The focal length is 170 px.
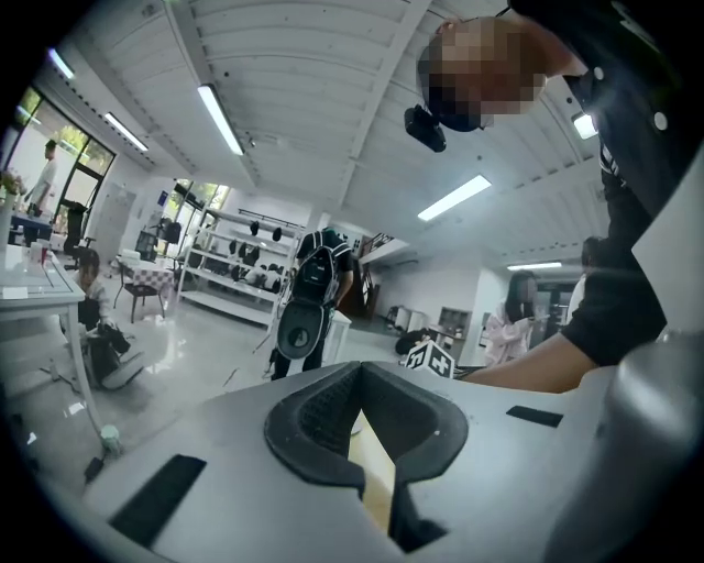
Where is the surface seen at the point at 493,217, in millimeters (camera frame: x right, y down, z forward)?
(2358, -1077, 2291)

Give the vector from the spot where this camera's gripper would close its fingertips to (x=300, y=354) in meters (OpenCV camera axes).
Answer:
(-0.430, 0.520, 1.060)

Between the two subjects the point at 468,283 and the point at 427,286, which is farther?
the point at 427,286

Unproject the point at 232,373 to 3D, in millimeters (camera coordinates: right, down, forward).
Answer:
(-1177, 896, 1246)

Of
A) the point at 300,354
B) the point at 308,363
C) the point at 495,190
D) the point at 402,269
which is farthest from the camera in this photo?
the point at 402,269

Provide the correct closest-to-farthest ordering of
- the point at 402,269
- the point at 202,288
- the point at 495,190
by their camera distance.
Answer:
the point at 495,190
the point at 202,288
the point at 402,269

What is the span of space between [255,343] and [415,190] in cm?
331.8

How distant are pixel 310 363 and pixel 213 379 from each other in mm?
888

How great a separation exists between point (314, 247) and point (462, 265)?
3.759 metres

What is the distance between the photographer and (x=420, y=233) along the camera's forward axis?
12.377 feet

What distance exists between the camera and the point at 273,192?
313.6 cm

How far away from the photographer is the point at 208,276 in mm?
2430

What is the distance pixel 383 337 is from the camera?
3.675m

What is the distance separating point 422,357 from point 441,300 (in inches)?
168.46

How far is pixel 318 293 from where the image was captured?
4.346ft

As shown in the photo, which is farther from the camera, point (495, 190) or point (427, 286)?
point (427, 286)

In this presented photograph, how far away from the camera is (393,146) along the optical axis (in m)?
1.708

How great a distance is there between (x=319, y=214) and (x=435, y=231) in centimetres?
256.9

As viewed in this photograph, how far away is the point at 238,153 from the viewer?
1.736m

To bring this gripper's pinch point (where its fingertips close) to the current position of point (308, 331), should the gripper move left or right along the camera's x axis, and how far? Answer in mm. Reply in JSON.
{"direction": "left", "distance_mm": 390}

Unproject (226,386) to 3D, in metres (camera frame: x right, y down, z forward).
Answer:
(-1.092, 0.900, 1.040)

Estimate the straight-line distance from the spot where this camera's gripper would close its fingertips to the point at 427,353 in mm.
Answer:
193

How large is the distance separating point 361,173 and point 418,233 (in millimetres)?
2125

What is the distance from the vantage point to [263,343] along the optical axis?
2.098 meters

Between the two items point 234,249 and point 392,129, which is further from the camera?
point 234,249

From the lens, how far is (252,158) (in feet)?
7.571

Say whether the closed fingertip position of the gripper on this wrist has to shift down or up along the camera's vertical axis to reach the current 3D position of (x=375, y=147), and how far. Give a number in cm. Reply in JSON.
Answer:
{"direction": "up", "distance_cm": 173.9}
